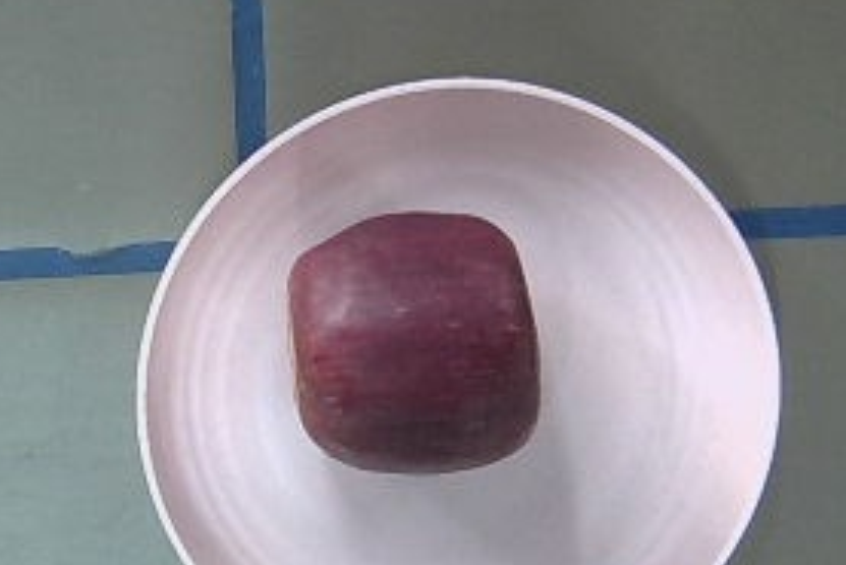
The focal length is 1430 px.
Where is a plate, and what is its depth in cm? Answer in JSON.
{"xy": [627, 551], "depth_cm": 46.2}
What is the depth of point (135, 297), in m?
0.465
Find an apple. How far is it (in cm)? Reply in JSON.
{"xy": [413, 340], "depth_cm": 38.0}
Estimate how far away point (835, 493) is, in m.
0.470
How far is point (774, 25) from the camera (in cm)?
44.3
